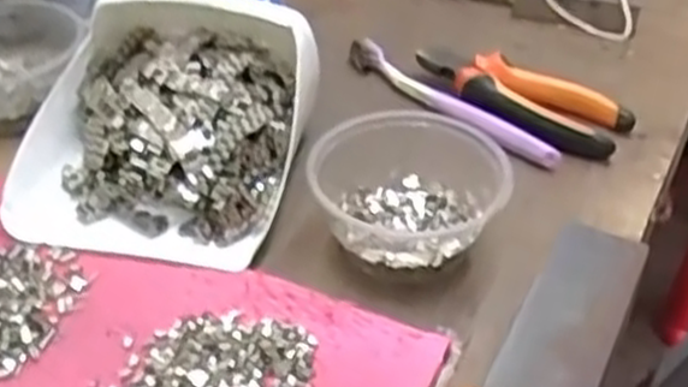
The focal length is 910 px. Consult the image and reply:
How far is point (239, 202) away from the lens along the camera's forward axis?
50.5cm

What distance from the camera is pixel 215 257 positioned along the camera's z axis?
490 millimetres

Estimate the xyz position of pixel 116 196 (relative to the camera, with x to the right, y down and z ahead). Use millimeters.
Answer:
(-129, 2, 517)

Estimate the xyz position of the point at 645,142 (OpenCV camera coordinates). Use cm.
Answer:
(19.6, -3.3, 59.3)

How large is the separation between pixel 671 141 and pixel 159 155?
33.0cm

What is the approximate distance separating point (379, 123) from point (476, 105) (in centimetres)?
9.7

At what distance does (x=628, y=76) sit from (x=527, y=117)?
12.2 cm

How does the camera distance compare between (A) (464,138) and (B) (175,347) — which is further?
(A) (464,138)

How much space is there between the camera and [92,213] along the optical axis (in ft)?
1.674

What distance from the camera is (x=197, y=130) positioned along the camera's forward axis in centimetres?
51.2

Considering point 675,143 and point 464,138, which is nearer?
point 464,138

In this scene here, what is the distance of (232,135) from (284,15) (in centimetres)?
8.7

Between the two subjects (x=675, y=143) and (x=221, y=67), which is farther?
(x=675, y=143)

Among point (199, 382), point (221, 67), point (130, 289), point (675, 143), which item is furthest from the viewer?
point (675, 143)

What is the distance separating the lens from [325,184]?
0.537 metres

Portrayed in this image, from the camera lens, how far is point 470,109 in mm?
588

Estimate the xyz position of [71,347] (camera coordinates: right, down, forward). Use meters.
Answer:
(-0.131, 0.074, 0.441)

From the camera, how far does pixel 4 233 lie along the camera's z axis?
0.498 meters

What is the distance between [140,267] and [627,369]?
1.020 meters

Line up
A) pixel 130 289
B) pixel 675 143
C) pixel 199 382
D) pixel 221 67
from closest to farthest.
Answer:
pixel 199 382 < pixel 130 289 < pixel 221 67 < pixel 675 143

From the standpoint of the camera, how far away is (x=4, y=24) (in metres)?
0.662

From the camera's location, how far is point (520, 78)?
2.023ft

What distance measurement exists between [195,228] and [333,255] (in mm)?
78
